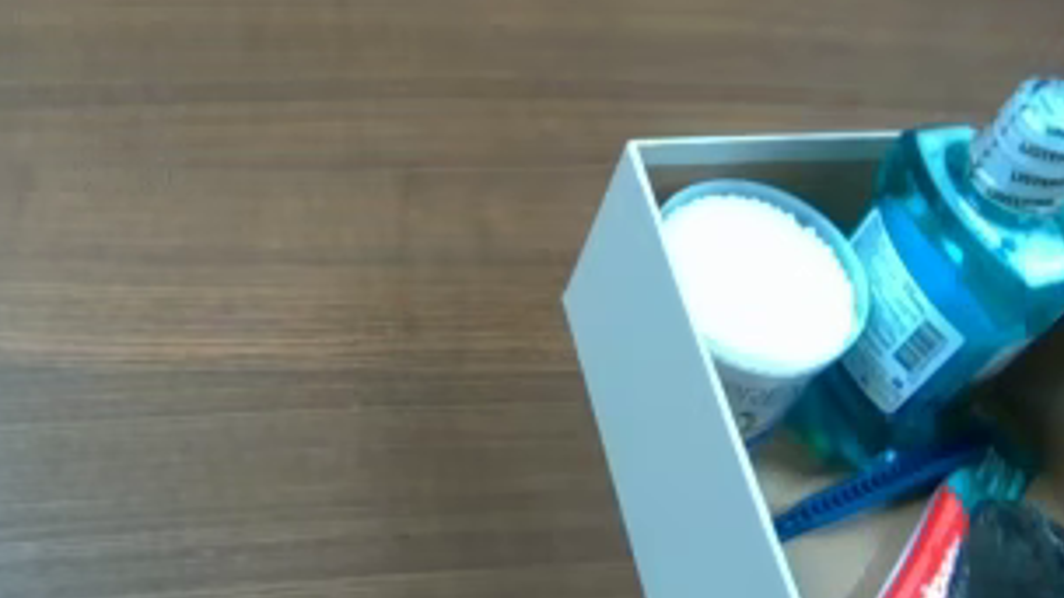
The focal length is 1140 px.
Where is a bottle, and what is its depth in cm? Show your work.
Position in the image: (957, 239)
Opposite edges: (857, 236), (1059, 313)
Span in the image = √((1059 − 857)² + (313 − 236)²) = 216 px
Actual span ≈ 7.0 cm
Depth = focal length × actual span / span in the image = 1140 × 7.0 / 216 = 36.9 cm
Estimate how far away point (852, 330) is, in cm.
39.4
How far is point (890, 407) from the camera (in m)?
0.414
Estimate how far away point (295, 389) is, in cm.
43.9
